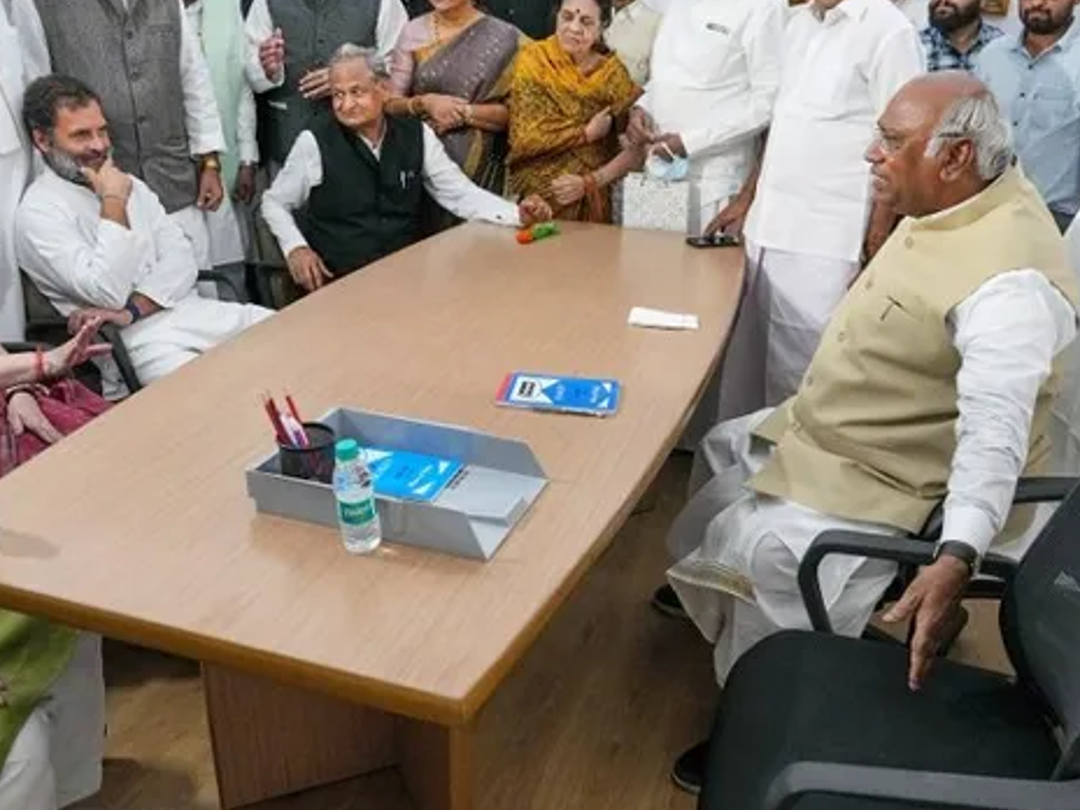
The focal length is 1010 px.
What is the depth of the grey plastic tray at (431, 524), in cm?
133.9
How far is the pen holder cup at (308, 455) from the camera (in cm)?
133.6
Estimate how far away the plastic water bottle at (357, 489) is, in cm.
121.8
